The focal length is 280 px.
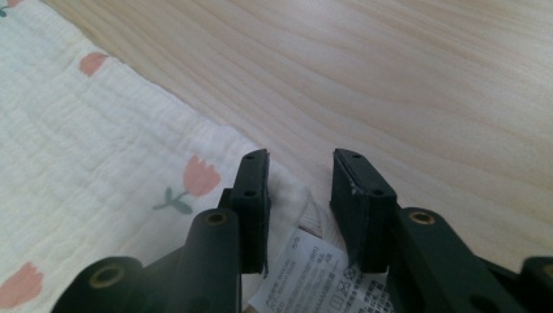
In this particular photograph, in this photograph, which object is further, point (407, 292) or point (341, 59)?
point (341, 59)

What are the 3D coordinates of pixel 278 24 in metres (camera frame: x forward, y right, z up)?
(0.156, 0.001, 0.073)

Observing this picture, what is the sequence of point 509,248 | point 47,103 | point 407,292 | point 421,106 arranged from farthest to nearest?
point 47,103, point 421,106, point 509,248, point 407,292

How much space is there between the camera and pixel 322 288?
0.267 ft

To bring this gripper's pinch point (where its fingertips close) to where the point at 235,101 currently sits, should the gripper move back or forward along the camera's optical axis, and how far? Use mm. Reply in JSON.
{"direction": "forward", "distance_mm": 23}

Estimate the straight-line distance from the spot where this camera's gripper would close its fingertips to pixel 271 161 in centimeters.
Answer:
1.4

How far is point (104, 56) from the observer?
158 mm

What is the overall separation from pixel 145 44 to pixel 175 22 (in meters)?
0.022

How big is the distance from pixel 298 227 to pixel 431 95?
3.46 inches

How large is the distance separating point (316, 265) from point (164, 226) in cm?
6.3

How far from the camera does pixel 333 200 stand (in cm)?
9.1

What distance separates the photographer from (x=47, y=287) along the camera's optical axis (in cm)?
10.6

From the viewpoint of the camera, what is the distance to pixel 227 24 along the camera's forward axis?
6.29 inches

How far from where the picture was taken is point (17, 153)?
0.443 ft

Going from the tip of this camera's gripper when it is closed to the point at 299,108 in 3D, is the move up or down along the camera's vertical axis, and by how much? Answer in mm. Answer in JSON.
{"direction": "up", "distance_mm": 28}

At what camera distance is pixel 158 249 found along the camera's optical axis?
4.13 inches

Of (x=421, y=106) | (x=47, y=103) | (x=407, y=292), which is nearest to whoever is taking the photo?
(x=407, y=292)

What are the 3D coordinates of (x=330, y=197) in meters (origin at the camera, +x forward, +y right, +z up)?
(0.095, 0.018, -0.014)

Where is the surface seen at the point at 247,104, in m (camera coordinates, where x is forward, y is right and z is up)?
(0.134, -0.014, 0.024)

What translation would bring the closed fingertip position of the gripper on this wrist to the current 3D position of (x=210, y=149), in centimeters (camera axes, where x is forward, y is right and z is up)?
(1.3, -3.8, 1.0)

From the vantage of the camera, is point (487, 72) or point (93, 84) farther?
point (93, 84)

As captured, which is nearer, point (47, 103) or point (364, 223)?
point (364, 223)

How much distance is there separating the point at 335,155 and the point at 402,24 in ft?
0.317

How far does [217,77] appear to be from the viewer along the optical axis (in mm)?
143

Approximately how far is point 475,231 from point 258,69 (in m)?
0.114

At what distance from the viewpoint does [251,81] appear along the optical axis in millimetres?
140

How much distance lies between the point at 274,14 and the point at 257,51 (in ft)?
0.093
